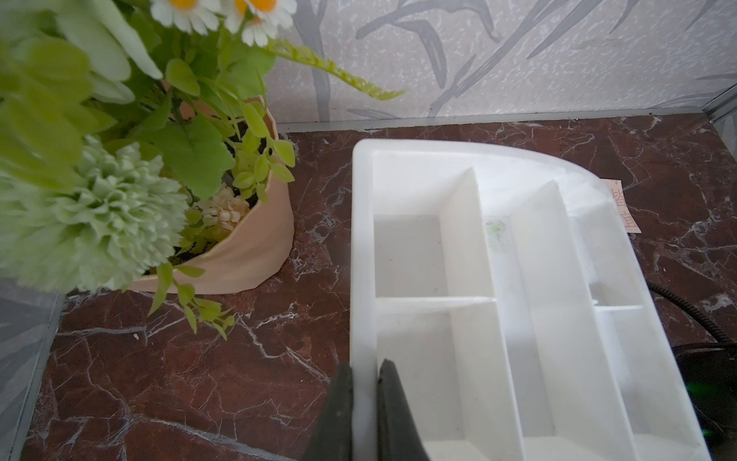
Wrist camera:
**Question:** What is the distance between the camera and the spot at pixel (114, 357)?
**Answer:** Estimated at 31.8 cm.

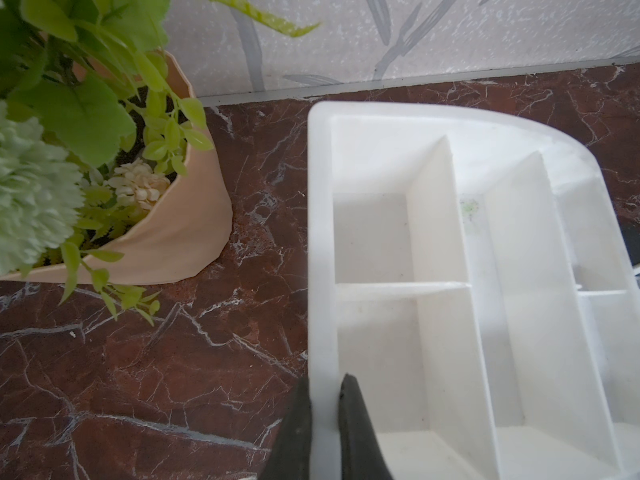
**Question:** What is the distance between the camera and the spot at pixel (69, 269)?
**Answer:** Estimated at 14.2 cm.

